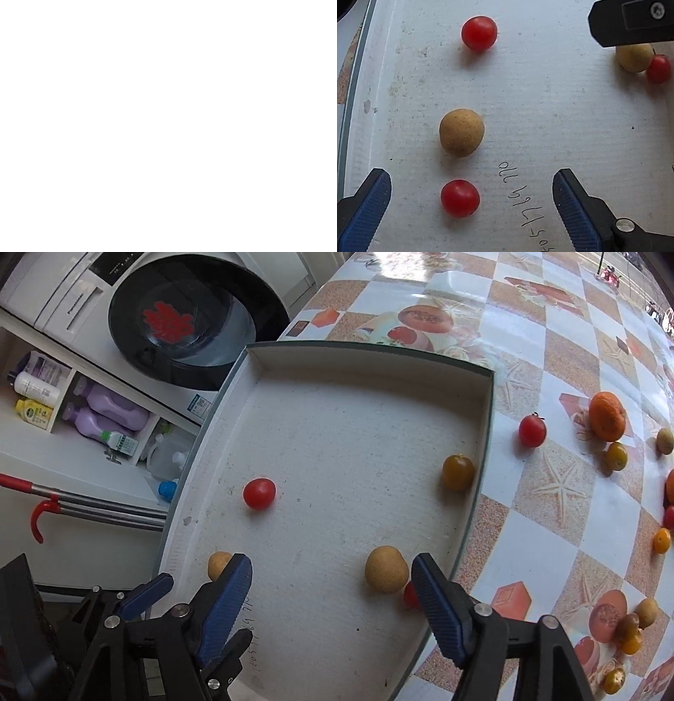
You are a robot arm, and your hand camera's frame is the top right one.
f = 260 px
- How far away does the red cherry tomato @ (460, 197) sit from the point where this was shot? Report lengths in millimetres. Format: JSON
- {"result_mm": 127}
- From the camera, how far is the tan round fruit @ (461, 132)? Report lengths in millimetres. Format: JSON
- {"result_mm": 132}
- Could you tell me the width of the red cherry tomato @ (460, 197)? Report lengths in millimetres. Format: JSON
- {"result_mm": 20}
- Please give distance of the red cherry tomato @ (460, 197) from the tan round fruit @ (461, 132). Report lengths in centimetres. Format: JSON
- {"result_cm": 3.4}
